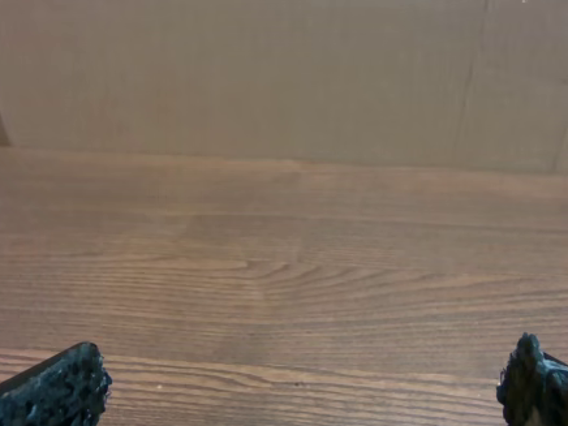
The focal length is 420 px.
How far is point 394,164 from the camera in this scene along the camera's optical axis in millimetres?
613

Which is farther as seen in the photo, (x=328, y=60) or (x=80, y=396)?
(x=328, y=60)

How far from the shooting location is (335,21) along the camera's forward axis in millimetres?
540

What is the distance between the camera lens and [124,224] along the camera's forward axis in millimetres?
476

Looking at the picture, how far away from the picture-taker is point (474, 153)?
0.594m

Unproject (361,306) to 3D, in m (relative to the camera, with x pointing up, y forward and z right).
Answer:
(-0.080, 0.355, 0.066)

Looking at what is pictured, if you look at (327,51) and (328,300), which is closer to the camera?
(328,300)

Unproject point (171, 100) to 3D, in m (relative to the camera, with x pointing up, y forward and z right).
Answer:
(0.160, 0.618, -0.160)

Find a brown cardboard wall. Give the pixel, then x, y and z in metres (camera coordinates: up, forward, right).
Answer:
(312,65), at (0.198, 0.569, 0.038)

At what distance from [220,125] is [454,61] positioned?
1.093ft

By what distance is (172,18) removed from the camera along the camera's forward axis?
56.5 cm

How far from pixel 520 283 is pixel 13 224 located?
0.527 metres

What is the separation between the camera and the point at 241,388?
0.288 m

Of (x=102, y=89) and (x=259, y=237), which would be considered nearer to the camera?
(x=259, y=237)

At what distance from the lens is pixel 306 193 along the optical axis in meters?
0.537

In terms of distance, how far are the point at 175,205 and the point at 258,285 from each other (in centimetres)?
18.5

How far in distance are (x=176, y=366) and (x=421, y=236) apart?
27.9 centimetres

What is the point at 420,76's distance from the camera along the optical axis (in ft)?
1.824
